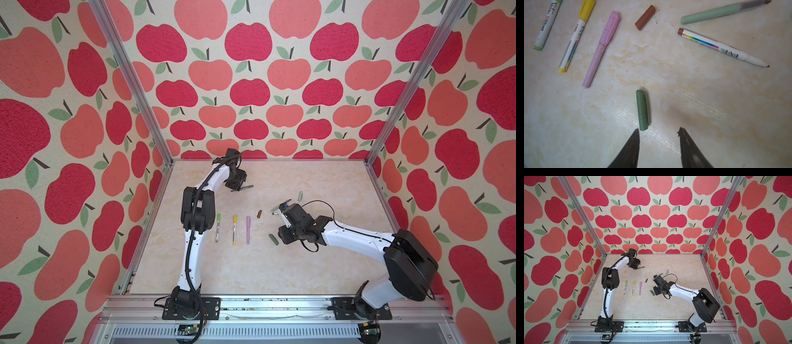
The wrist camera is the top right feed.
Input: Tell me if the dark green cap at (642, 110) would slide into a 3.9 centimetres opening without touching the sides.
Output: yep
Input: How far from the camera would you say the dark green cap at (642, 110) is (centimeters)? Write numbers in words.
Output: fourteen centimetres
